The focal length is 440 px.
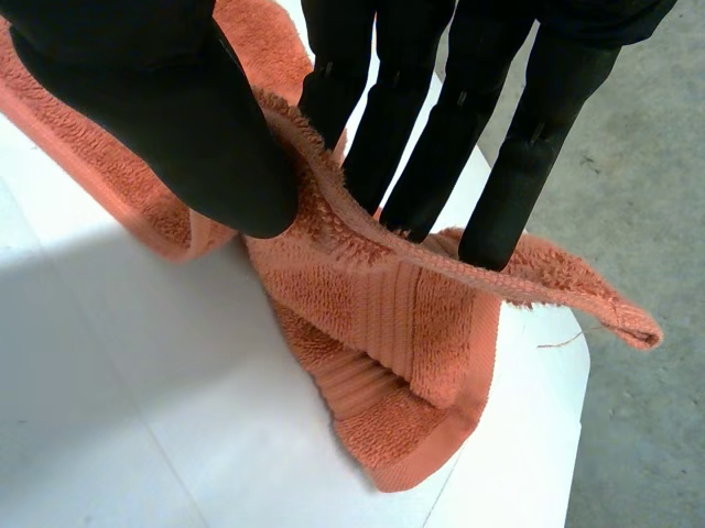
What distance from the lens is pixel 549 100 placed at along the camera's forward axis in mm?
110

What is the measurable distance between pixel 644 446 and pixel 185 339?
26.96 inches

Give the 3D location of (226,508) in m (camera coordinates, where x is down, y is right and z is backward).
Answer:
(0.105, -0.052, -0.182)

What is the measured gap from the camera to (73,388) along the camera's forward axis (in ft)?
0.521

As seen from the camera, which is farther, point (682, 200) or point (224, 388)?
point (682, 200)

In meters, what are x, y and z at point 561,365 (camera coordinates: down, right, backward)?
(0.118, 0.238, -0.483)

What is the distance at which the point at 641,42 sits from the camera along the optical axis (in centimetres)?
46.0

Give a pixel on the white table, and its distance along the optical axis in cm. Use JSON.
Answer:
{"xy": [131, 418], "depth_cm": 16.8}

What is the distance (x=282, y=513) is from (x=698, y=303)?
1.775 feet

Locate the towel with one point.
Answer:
(386,320)

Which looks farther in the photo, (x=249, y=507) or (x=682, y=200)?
(x=682, y=200)

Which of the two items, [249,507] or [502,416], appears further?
[502,416]

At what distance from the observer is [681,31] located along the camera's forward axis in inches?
17.24

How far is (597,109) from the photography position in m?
0.499

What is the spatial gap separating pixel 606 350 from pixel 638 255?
146mm

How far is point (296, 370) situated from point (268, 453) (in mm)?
42

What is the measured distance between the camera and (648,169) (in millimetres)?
492

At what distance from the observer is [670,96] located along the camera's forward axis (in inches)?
18.10

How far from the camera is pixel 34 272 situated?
0.531ft
